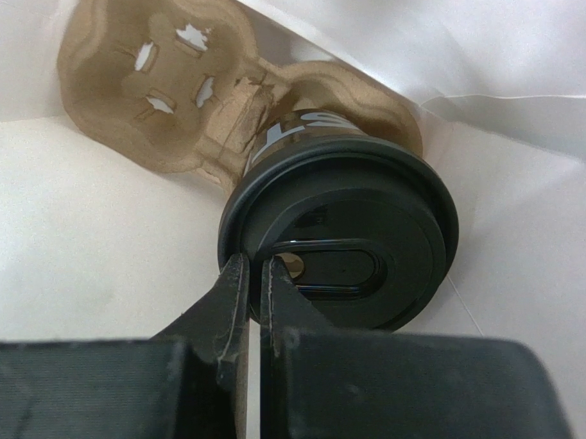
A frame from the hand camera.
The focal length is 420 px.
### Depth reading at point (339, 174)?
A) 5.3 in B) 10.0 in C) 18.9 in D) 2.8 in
A) 5.3 in

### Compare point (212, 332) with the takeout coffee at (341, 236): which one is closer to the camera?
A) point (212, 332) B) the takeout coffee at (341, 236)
A) point (212, 332)

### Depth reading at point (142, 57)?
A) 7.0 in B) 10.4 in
B) 10.4 in

